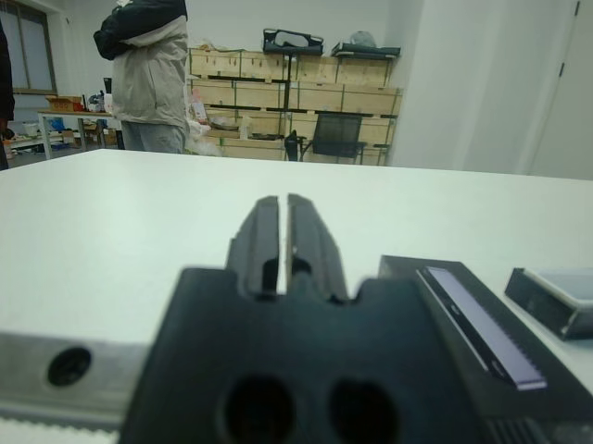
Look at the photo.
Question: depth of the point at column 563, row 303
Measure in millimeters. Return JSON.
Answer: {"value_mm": 132}

